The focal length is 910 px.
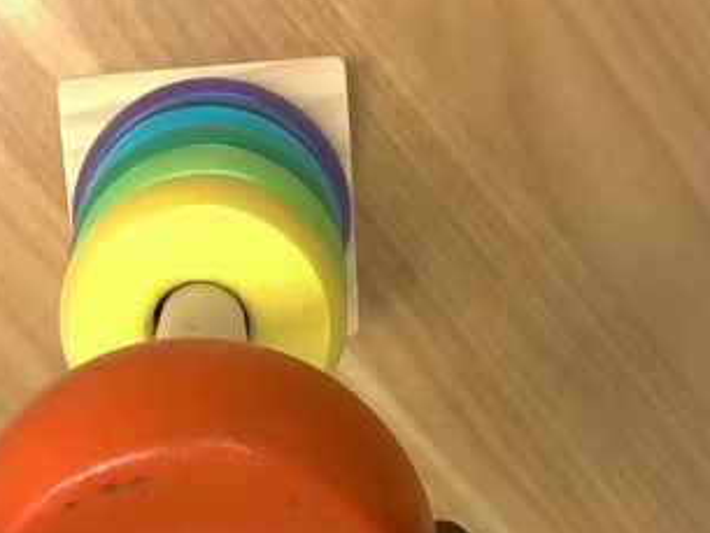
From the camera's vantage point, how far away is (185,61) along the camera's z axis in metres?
0.271

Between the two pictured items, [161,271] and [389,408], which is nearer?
[161,271]

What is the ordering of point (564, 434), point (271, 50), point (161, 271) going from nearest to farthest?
point (161, 271)
point (271, 50)
point (564, 434)

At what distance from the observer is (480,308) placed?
303mm

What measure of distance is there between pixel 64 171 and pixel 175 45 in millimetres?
52

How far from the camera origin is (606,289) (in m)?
0.309

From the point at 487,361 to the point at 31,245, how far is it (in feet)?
0.501

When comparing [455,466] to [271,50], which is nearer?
[271,50]

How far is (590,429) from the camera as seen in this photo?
1.047 ft

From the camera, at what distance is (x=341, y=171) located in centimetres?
25.4

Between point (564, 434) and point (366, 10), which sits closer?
point (366, 10)

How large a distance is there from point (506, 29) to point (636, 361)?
0.385ft

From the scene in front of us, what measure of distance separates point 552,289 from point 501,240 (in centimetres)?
2.4

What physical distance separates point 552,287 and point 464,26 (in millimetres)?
88

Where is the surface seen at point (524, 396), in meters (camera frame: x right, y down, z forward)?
(0.055, 0.043, 0.313)

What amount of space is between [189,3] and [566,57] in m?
0.116

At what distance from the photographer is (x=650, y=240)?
1.009 ft

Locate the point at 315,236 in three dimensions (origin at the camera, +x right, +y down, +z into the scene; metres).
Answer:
(-0.007, -0.005, 0.164)

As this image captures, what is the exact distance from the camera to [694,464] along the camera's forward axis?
0.328m

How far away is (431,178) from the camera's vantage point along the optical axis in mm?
291

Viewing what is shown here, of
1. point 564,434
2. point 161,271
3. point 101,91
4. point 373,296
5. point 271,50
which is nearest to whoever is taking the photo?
point 161,271

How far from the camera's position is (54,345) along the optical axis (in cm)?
28.2

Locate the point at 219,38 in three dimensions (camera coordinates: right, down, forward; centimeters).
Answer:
(-4.1, -7.0, 27.1)
